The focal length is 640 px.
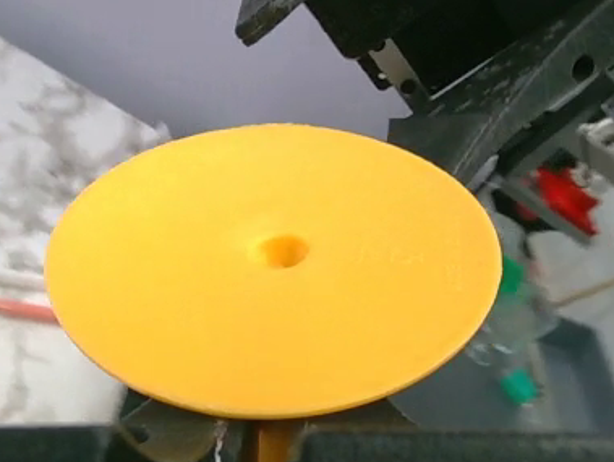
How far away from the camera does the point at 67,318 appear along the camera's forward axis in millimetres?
93

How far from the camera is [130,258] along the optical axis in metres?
0.104

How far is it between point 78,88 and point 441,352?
729 mm

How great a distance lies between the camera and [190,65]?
2.527ft

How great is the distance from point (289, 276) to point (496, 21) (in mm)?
155

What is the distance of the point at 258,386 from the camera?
0.278ft

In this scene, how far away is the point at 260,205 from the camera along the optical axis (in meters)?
0.115

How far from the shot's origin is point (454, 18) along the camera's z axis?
0.221 meters

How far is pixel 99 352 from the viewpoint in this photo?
88 millimetres

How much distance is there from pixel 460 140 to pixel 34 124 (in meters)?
0.589

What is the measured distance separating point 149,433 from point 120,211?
0.159 feet

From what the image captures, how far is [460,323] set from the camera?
0.094m

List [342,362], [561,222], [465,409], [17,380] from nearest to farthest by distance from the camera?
[342,362] < [17,380] < [465,409] < [561,222]

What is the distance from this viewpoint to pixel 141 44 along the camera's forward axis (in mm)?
754

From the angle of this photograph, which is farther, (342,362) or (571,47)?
(571,47)

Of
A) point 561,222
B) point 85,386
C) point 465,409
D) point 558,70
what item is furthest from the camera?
point 561,222

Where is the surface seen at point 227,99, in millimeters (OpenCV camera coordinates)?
(-100, -164, 799)

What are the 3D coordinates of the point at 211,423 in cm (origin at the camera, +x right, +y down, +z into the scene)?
(-1.2, 2.4, 8.0)

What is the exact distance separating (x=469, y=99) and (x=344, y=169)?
0.291 ft

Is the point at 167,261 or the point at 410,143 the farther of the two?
the point at 410,143

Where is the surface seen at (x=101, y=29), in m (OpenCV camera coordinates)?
(-0.241, -0.235, 0.743)

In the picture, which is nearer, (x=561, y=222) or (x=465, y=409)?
(x=465, y=409)
